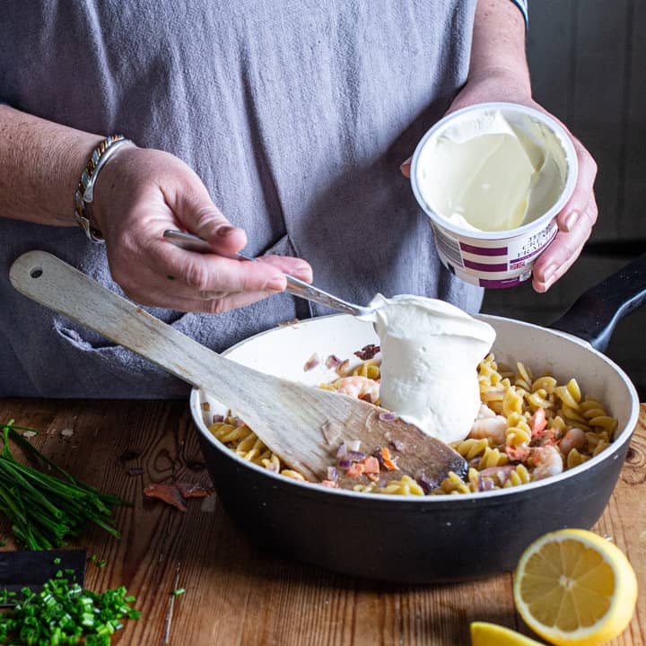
Question: Grasp planning: width of the lemon wedge at (575, 588)?
Answer: 6.2 cm

Question: Grasp planning: width of the creme fraiche tub at (493, 189)?
Answer: 9.3 cm

Question: Kindly provide the distance between the silver bracelet at (90, 182) and the wooden spatula at (240, 384).
Answer: 14.4 cm

Question: What's the end-to-end length of the wooden spatula at (240, 384)?
Answer: 28.3 cm

